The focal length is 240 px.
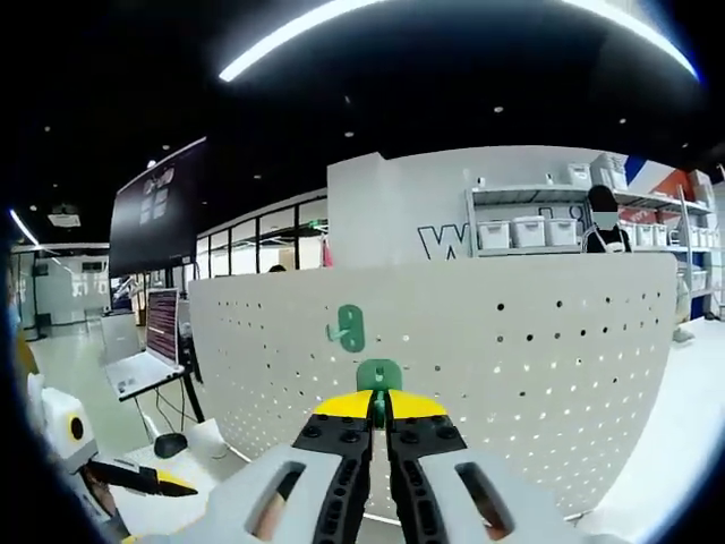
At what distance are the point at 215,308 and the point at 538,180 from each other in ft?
9.83

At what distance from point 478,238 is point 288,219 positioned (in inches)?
123.63

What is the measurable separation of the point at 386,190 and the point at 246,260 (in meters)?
3.16

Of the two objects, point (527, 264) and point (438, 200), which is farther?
point (438, 200)

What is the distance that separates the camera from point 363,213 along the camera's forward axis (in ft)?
8.96

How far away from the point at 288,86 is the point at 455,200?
2163mm

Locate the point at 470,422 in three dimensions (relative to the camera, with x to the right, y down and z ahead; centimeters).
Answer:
(8.6, 13.0, 17.7)

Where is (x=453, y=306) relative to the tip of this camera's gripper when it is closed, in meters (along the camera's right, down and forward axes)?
(0.050, -0.033, 0.054)

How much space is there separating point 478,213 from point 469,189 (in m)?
0.56

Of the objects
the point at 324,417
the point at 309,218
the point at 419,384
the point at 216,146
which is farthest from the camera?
the point at 309,218

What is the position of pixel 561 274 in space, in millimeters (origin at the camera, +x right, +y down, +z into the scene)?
(145, -3, 147)

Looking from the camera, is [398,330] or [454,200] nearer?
[398,330]

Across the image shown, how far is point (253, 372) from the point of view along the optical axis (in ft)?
0.93

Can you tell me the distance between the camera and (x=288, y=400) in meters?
0.26

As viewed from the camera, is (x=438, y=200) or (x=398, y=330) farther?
(x=438, y=200)

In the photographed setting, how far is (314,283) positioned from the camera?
23.1 centimetres

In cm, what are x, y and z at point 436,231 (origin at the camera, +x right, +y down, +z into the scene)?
(68.1, -52.6, 259.0)

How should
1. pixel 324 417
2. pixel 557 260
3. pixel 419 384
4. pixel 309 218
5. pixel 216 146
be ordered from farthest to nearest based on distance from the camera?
pixel 309 218 → pixel 216 146 → pixel 419 384 → pixel 557 260 → pixel 324 417

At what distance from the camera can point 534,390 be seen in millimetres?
156

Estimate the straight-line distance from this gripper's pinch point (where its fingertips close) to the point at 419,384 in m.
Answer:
0.08

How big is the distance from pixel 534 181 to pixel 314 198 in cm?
319.2

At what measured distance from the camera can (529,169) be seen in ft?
7.00

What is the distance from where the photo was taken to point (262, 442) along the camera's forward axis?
297mm

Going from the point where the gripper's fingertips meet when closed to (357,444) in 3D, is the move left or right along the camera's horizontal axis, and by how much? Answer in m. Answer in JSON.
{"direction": "left", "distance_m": 0.017}

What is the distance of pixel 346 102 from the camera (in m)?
2.00

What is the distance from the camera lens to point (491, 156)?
229.8cm

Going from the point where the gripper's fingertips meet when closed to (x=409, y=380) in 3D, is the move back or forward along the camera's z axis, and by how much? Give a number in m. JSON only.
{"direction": "forward", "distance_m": 0.071}
